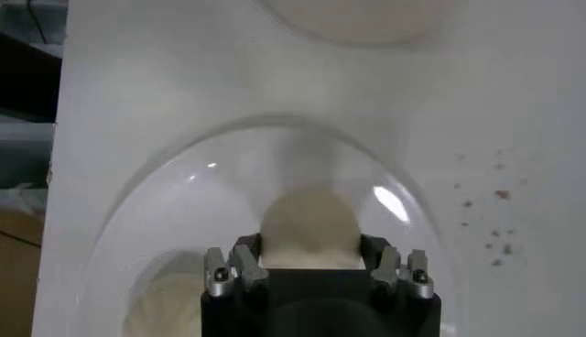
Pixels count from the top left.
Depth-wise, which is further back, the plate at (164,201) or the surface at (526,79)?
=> the surface at (526,79)
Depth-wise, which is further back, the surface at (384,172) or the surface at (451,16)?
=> the surface at (451,16)
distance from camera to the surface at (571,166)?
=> about 0.326 m
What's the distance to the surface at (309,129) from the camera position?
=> about 0.304 m
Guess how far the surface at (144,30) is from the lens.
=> about 0.302 m
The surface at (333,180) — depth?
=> about 0.288 m
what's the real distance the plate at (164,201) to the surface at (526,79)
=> about 0.401 m
